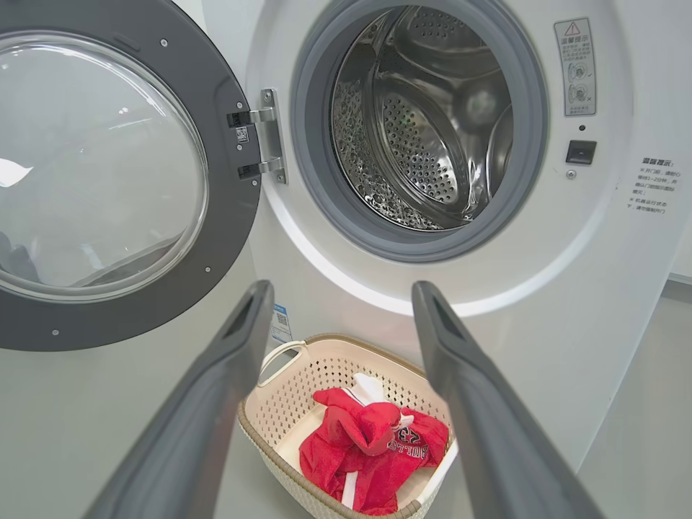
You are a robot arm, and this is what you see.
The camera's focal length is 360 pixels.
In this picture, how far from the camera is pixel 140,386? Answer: Approximately 68.1 centimetres
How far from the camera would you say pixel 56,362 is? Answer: Approximately 73.0 centimetres
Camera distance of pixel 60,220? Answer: Approximately 36.1 centimetres
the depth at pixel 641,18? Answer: Approximately 26.0 centimetres
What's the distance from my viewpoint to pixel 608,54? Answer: Approximately 29.0 centimetres
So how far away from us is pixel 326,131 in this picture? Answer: Approximately 51.4 centimetres
